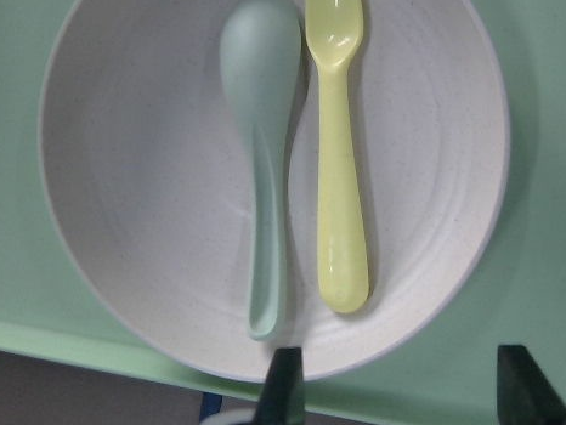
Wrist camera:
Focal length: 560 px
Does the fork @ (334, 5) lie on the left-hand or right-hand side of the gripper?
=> left
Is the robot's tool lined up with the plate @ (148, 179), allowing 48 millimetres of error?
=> no
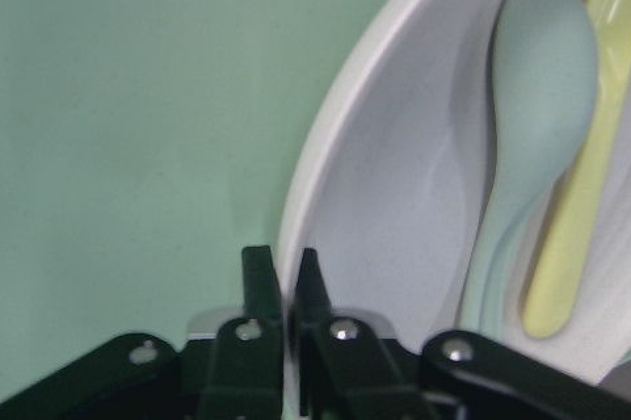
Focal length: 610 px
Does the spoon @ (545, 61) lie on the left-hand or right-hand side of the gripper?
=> right
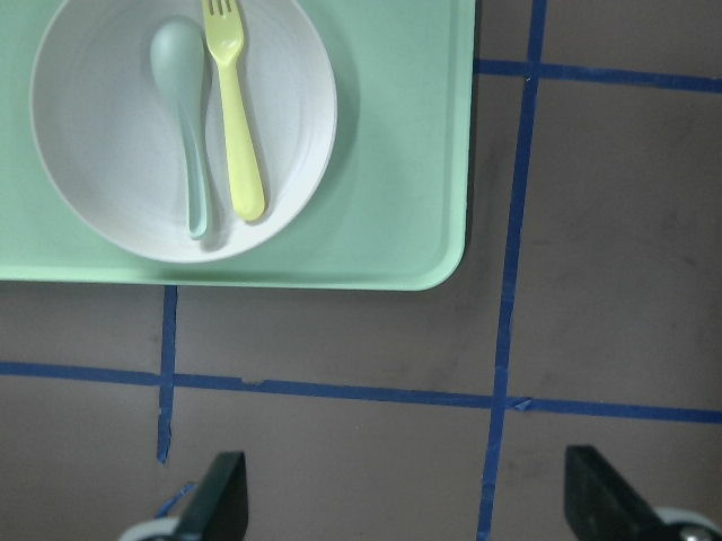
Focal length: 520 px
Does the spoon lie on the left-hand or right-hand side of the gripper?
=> left
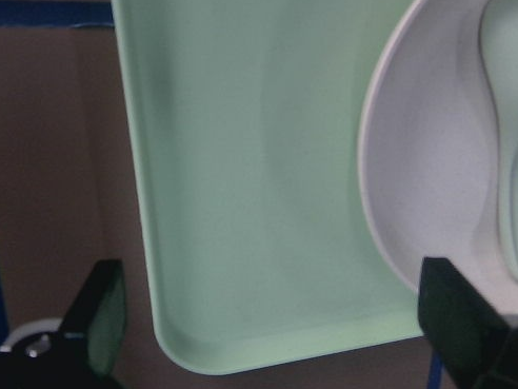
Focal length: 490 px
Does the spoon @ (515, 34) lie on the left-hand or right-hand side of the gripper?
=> right
